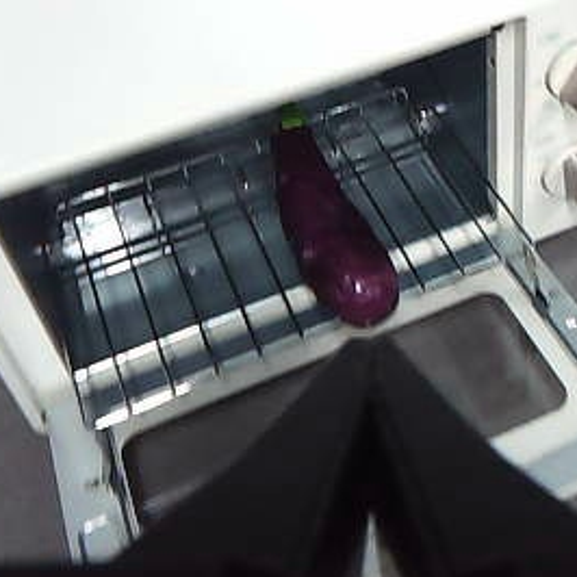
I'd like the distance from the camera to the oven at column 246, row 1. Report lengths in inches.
Somewhere near 19.8 in.
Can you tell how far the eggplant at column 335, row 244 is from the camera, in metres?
Estimated at 0.496 m.
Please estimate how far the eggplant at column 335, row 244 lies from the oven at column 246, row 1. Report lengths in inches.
I'd say 5.2 in.
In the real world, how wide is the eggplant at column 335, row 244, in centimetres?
About 4.2 cm across.
